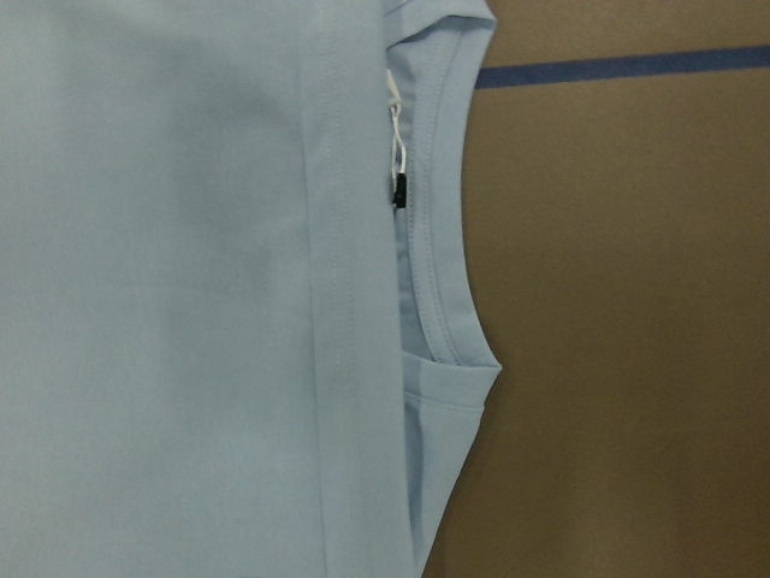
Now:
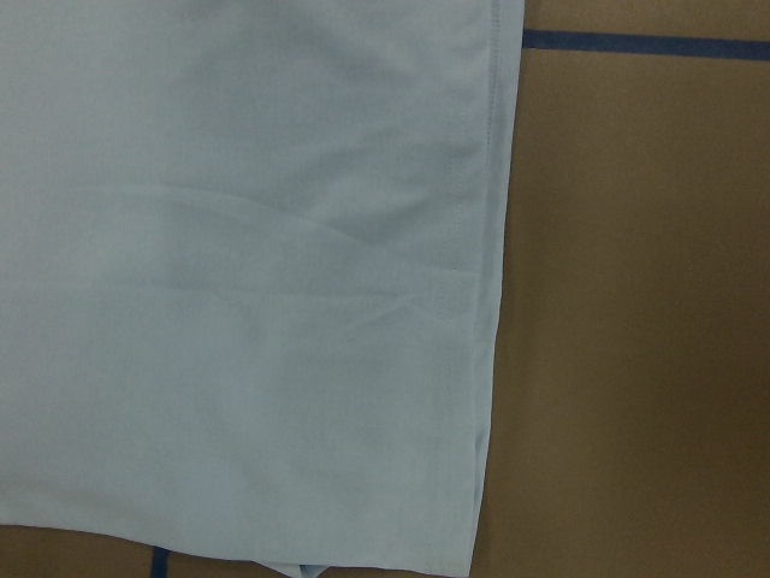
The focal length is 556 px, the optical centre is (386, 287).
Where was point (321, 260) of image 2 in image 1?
[294, 354]
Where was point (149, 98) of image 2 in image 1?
[93, 191]
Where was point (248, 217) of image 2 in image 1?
[207, 312]
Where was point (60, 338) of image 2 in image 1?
[7, 474]
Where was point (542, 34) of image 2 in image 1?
[519, 70]
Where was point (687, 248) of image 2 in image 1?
[731, 295]
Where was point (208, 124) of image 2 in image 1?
[158, 213]
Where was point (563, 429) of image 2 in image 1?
[610, 537]
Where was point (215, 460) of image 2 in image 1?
out of view
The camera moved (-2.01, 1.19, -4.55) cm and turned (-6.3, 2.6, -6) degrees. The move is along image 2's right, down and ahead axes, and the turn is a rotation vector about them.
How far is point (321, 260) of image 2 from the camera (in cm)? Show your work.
Same point in image 1: (294, 354)
Lens distortion: small
Without the rotation = (294, 354) rotated by (6.3, -2.6, 6) degrees = (265, 282)
Shift in x = 265 − 321 = -56 px
Pixels from centre = 265 − 386 = -121 px
Depth = (focal length × move right − pixels from centre × move ahead) ÷ shift = (556 × (-2.01) − (-121) × (-4.55)) ÷ (-56) = (-1117.56 − 550.55) ÷ (-56) = -1668.11 ÷ (-56) = 29.8 cm
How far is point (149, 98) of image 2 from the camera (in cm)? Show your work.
Same point in image 1: (93, 191)
Lens distortion: small
Without the rotation = (93, 191) rotated by (6.3, -2.6, 6) degrees = (66, 90)
Shift in x = 66 − 149 = -83 px
Pixels from centre = 66 − 386 = -320 px
Depth = (focal length × move right − pixels from centre × move ahead) ÷ shift = (556 × (-2.01) − (-320) × (-4.55)) ÷ (-83) = (-1117.56 − 1456) ÷ (-83) = -2573.56 ÷ (-83) = 31.0 cm
